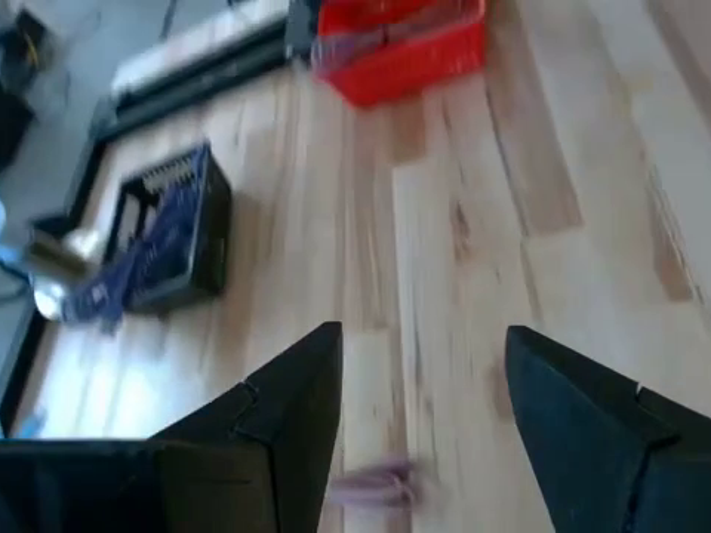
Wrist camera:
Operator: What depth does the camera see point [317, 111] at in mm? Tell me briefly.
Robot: About 499 millimetres from the camera.
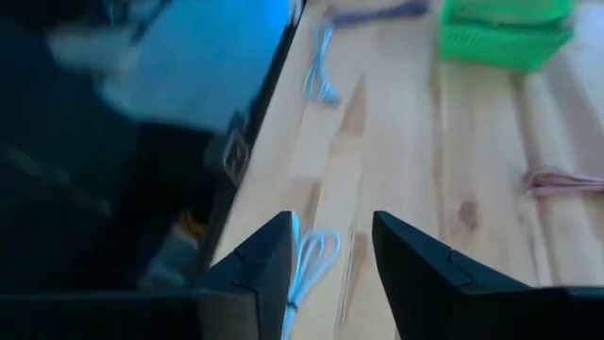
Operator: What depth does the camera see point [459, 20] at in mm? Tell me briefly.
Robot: About 451 millimetres from the camera.
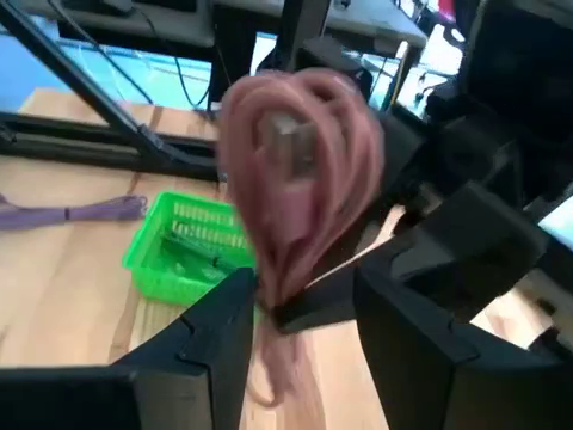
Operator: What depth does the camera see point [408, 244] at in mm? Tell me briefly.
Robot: About 125 millimetres from the camera.
